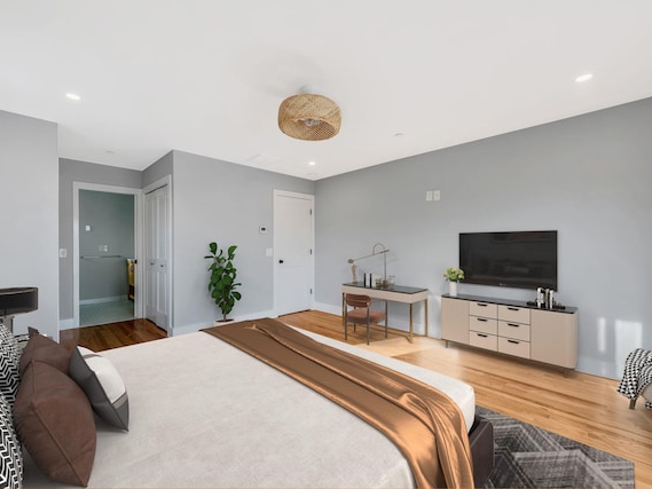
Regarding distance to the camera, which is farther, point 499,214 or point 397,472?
point 499,214

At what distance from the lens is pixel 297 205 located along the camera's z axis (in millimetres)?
5657

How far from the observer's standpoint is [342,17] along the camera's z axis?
69.1 inches

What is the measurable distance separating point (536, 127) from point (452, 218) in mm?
1319

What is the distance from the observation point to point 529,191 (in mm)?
3479

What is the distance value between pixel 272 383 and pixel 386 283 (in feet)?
10.6

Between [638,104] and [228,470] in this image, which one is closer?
[228,470]

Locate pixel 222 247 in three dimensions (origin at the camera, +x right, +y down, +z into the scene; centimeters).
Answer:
(-161, 5, 458)

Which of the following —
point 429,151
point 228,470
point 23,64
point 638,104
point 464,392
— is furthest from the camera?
point 429,151

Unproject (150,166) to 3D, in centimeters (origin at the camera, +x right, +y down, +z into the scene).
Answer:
(-285, -126, 476)

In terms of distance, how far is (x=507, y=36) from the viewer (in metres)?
1.94

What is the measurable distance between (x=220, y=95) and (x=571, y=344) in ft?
13.1

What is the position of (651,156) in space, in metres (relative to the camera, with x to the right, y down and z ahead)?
(2.93, -0.80, 2.86)

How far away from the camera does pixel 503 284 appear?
3.62 m

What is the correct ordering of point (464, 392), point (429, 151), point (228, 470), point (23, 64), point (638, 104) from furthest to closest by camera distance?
point (429, 151) → point (638, 104) → point (23, 64) → point (464, 392) → point (228, 470)

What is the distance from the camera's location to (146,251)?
4.98 metres

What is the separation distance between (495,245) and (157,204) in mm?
4746

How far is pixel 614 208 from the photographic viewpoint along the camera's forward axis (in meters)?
3.02

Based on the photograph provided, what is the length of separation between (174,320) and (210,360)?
104 inches

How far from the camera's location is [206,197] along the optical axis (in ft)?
14.3

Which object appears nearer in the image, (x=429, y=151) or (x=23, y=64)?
(x=23, y=64)

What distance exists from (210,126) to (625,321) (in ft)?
15.0

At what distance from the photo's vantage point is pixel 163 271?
4.37m
